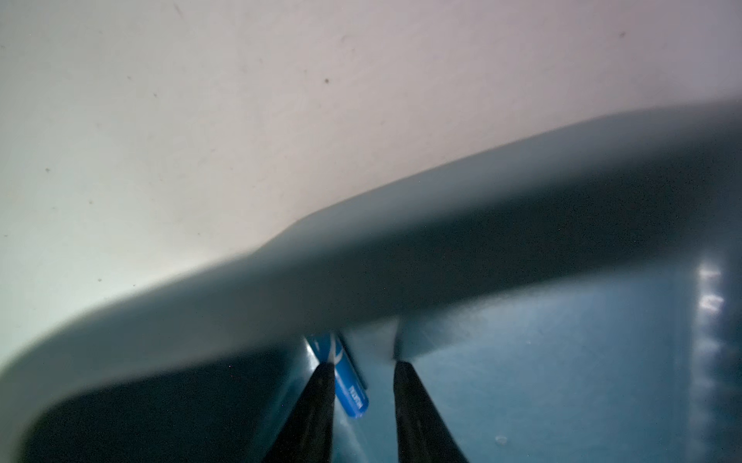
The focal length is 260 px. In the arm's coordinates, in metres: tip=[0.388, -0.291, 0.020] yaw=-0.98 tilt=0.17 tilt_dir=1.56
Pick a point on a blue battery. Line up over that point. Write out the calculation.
Blue battery: pixel (325, 344)
Where the gripper would land: (370, 360)
Error right in the picture ≈ -0.017 m
Error up in the picture ≈ 0.007 m
Picture right, in the arm's axes = (cos(yaw), sin(yaw)) = (cos(-0.98), sin(-0.98)) = (0.557, -0.830)
Picture up, in the arm's axes = (-sin(yaw), cos(yaw)) = (0.830, 0.557)
Move = error right × picture right + error up × picture up = -0.017 × (0.557, -0.830) + 0.007 × (0.830, 0.557) = (-0.004, 0.018) m
New position = tip + move = (0.388, -0.291) + (-0.004, 0.018) = (0.384, -0.273) m
Length of the move = √((-0.004)² + 0.018²) = 0.018 m
Lined up to begin with (within 0.02 m)? 0.018 < 0.02, so yes
